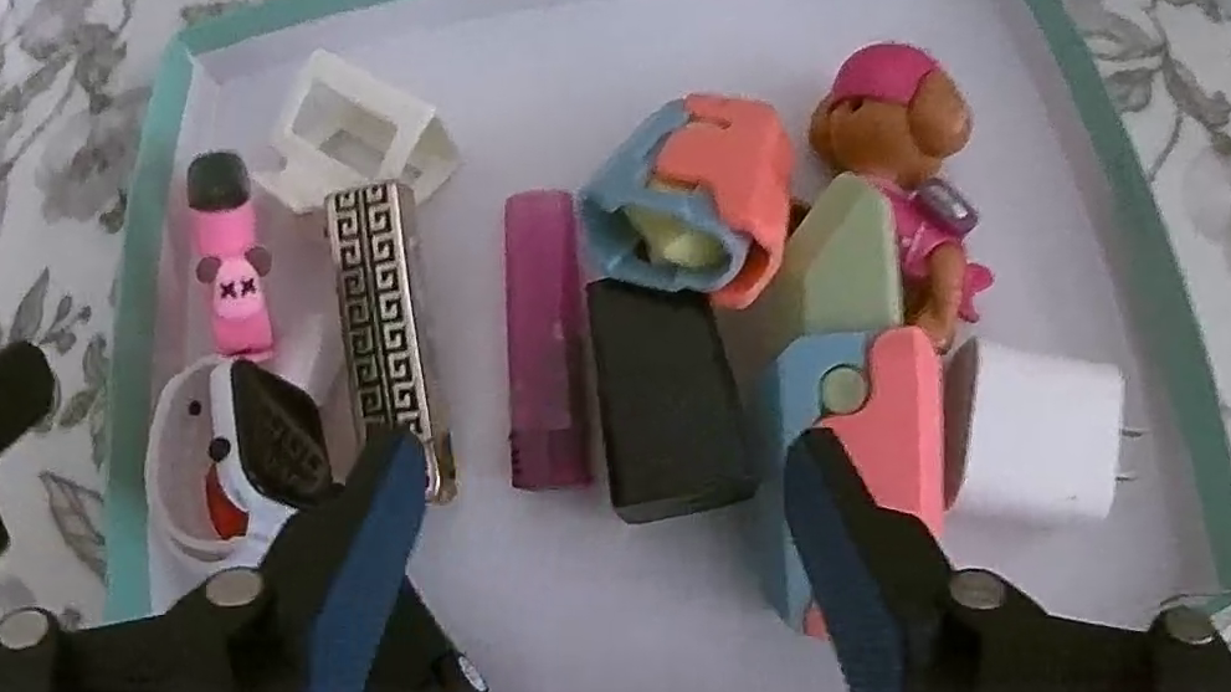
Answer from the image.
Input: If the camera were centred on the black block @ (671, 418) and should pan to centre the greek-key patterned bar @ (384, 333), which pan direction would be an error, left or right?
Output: Right
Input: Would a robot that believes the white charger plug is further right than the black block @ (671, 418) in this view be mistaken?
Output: No
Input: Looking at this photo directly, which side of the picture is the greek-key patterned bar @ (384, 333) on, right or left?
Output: Left
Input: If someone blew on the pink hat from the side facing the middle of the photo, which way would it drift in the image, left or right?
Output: Right
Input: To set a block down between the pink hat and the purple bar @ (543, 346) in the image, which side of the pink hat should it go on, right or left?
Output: Left
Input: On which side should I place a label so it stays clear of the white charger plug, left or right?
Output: Left
